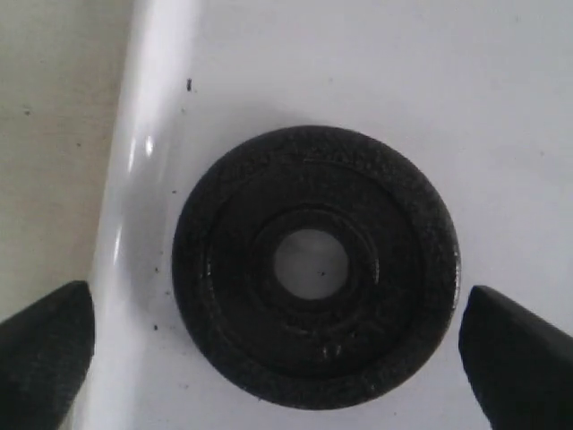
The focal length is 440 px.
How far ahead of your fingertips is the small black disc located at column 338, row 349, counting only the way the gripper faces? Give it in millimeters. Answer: 10 mm
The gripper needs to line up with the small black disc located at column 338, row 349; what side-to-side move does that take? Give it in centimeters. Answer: 1.7 cm right
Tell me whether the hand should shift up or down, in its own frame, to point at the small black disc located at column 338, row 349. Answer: down
